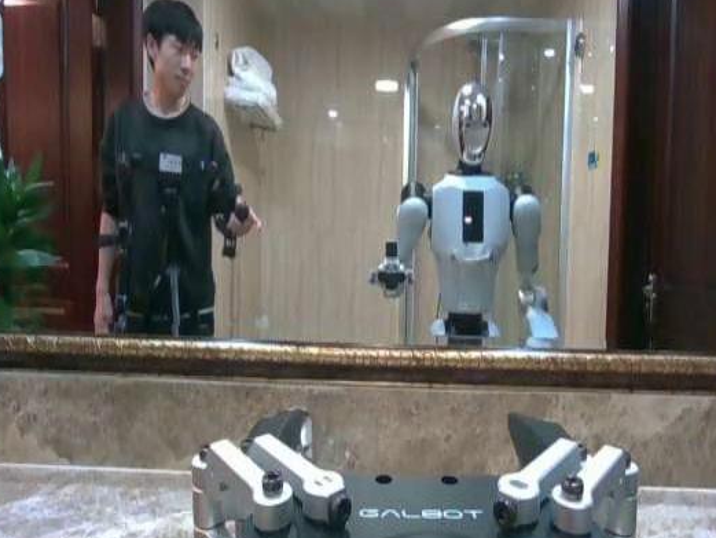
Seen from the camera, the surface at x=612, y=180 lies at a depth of 1.78m.
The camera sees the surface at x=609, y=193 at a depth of 1.86m.
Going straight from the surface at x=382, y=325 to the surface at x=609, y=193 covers 1.38m.
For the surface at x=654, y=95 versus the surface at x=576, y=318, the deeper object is the surface at x=576, y=318.
